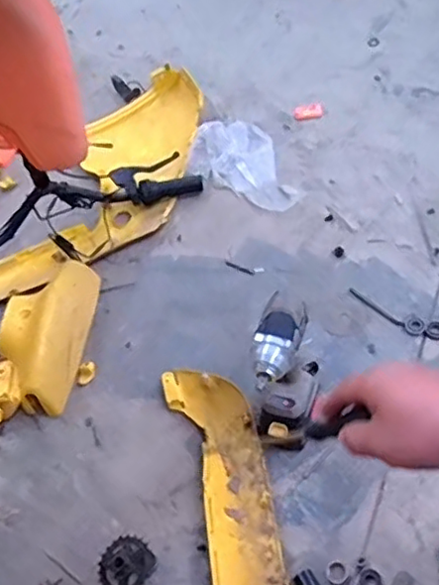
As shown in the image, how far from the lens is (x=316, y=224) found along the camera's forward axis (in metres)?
1.33

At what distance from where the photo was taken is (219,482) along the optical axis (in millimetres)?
983

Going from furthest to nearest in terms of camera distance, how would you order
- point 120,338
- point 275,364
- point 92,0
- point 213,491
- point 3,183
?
point 92,0 > point 3,183 > point 120,338 > point 213,491 > point 275,364

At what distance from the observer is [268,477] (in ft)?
3.22

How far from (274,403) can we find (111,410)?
329 millimetres

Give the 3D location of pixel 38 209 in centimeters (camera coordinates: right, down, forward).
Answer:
(-39.7, -18.1, 143.1)

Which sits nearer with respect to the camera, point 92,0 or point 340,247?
point 340,247

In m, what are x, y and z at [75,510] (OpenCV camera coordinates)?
(-0.233, 0.353, 1.028)

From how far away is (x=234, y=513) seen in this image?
95.4 cm

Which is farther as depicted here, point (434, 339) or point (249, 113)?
point (249, 113)

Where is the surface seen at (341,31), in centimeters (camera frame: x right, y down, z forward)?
(35.5, -75.6, 184.7)

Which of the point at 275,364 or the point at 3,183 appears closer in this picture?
the point at 275,364

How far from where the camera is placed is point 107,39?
6.737 ft

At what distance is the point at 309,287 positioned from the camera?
1223 millimetres

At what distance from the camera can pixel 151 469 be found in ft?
3.42

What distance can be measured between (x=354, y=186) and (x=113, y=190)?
0.54 metres

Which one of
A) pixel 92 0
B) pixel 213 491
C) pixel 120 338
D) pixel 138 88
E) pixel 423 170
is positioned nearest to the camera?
pixel 213 491

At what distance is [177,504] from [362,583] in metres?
0.31

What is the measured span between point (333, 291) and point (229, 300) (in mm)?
203

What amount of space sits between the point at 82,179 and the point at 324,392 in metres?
0.80

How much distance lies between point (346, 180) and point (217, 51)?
69.0 centimetres

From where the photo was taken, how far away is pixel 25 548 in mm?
1005

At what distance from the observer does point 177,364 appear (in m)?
1.16
